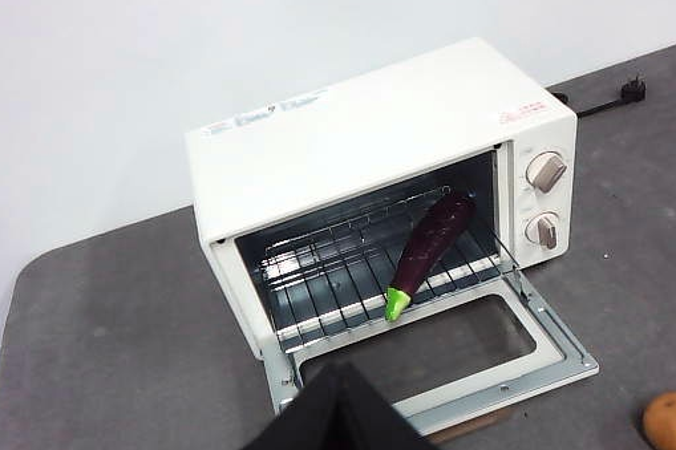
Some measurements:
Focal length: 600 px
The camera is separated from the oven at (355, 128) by 0.604 meters.
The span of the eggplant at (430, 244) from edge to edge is 0.036 meters.
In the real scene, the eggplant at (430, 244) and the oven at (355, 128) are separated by 0.140 meters, point to point.
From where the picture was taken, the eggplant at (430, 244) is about 0.600 meters away.
